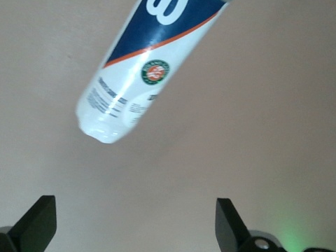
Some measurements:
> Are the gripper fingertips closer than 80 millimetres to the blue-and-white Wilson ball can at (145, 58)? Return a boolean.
false
